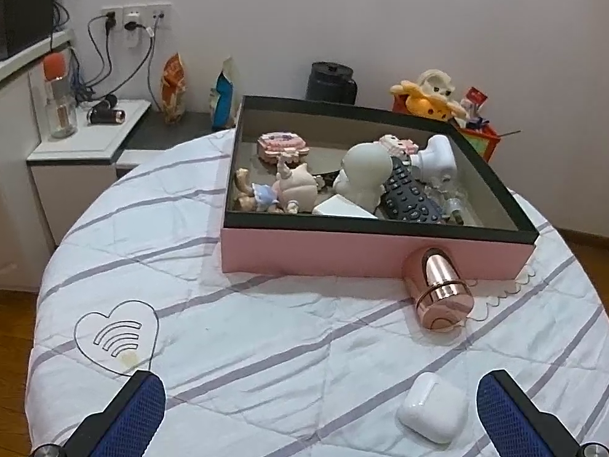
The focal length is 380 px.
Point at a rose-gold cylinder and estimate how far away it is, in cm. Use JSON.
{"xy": [444, 299], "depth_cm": 27.4}
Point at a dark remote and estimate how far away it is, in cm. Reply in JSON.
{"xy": [403, 202], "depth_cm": 37.2}
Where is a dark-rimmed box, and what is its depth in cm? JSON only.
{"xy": [256, 241], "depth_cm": 28.2}
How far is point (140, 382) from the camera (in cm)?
9.7
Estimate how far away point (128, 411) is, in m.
0.085
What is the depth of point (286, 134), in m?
0.427
